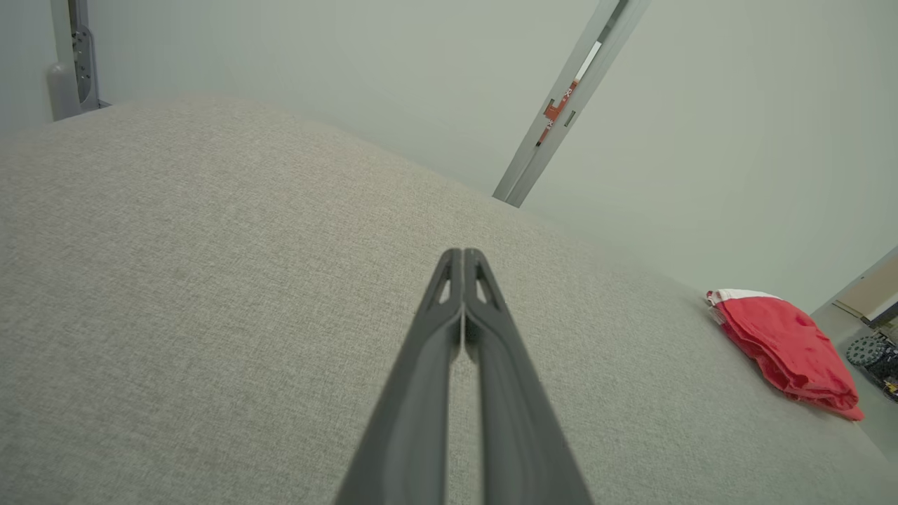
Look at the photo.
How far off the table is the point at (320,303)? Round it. Its height is 0 cm.
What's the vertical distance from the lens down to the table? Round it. It's 21 cm up.
